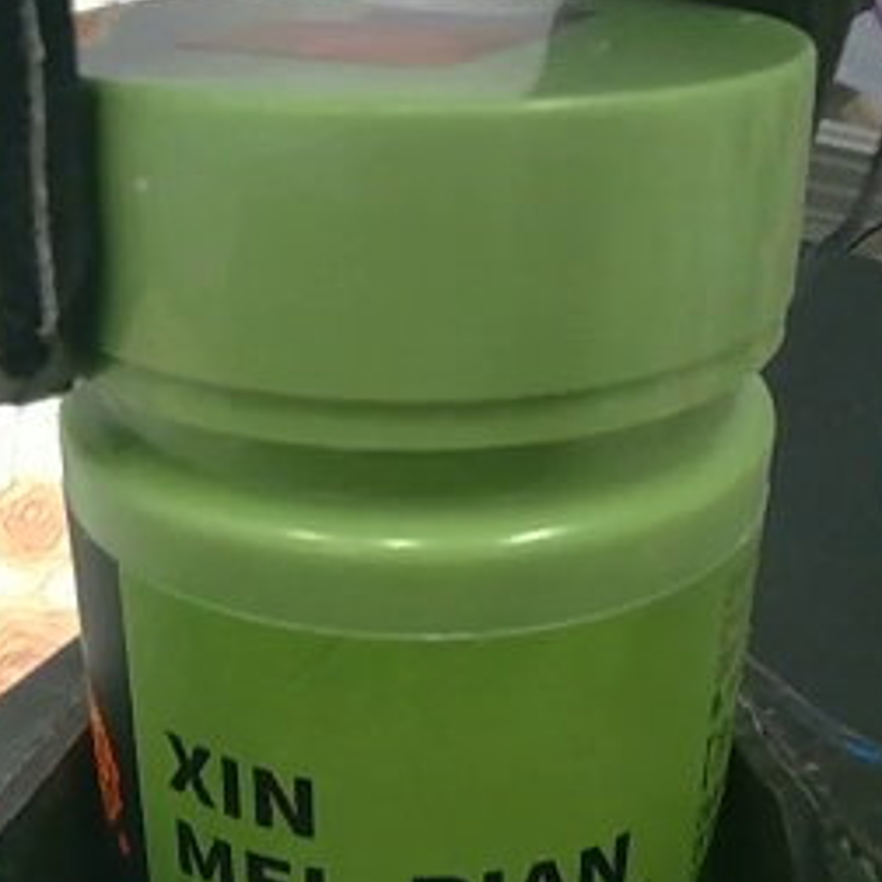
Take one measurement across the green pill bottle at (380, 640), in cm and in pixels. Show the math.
Physical size ≈ 4.5 cm
Edge pixels: (84, 624), (741, 661)
Apparent size = √((741 − 84)² + (661 − 624)²) = 658 px
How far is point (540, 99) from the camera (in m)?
0.068
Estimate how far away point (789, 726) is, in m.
0.105
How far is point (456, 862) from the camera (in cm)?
8.6
